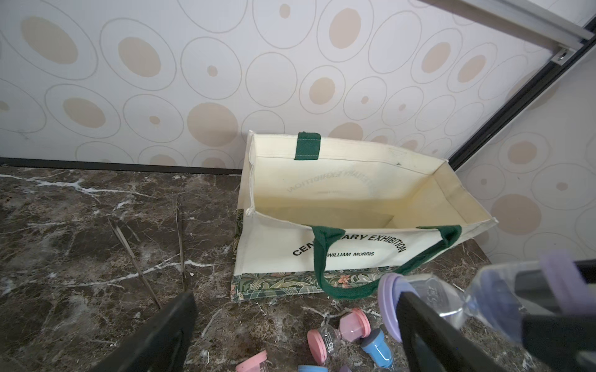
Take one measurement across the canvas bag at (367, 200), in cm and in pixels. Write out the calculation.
Physical size: about 22.8 cm
Endpoints: (353, 297), (377, 143)
Size in pixels = sqrt((377 - 353)^2 + (297 - 143)^2) = 156 px
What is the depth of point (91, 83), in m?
0.356
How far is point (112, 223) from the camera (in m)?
0.372
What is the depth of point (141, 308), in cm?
31.1
